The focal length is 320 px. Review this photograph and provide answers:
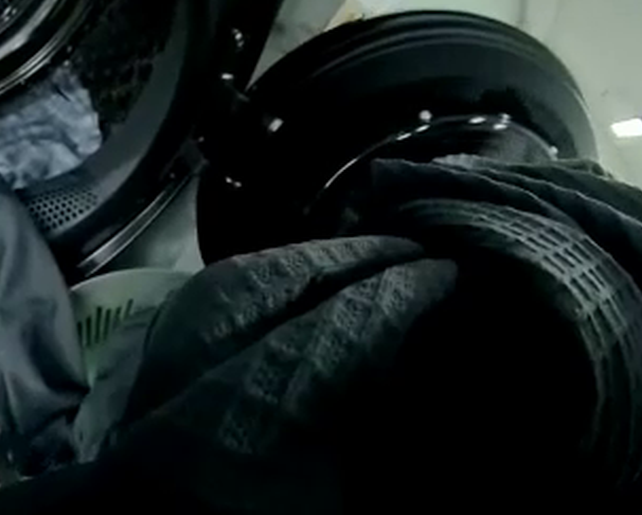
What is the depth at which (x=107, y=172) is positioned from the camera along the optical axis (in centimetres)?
26.3

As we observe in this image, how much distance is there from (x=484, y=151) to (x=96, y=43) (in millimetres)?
538

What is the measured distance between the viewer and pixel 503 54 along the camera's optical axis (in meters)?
0.215

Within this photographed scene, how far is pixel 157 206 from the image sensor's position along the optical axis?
308 mm

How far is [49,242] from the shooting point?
23.7 centimetres

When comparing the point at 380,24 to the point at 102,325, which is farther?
the point at 102,325

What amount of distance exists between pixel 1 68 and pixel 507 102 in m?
0.697

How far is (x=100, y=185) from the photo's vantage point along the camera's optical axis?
0.863ft

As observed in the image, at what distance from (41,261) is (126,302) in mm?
130

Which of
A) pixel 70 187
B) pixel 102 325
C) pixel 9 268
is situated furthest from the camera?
pixel 102 325

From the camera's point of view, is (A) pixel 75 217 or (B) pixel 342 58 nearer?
(B) pixel 342 58

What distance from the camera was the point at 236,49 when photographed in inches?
8.56

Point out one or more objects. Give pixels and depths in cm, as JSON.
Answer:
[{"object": "basket", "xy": [113, 308], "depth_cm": 33.0}]

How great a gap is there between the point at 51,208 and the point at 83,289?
88 millimetres

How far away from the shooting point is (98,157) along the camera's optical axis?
0.902ft

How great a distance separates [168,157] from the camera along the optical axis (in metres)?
0.267

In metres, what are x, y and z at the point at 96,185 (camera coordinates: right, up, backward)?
(-0.217, 0.078, -0.265)

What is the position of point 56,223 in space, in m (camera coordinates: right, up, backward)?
(-0.248, 0.039, -0.239)
